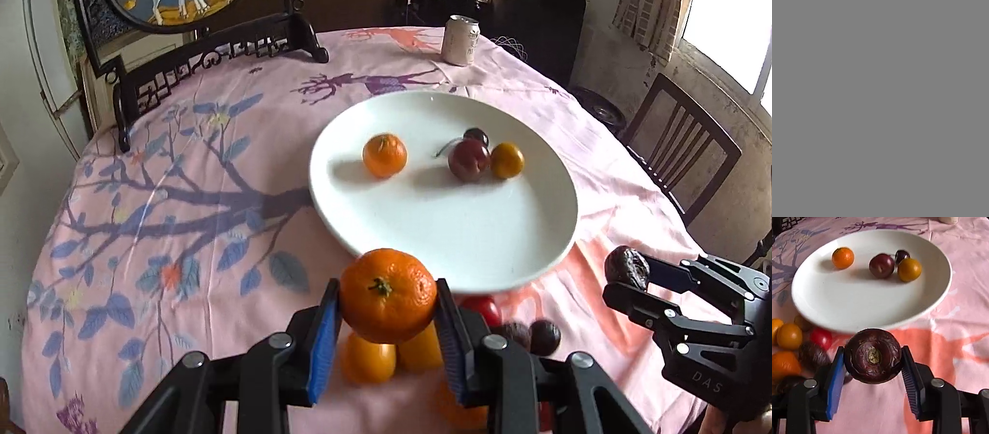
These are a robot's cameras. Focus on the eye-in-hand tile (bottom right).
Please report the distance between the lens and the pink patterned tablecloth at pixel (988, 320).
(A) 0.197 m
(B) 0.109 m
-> A
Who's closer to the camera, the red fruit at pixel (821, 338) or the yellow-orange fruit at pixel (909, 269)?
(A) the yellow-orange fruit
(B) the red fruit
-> B
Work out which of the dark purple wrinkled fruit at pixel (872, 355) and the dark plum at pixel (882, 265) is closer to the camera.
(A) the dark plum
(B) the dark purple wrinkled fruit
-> B
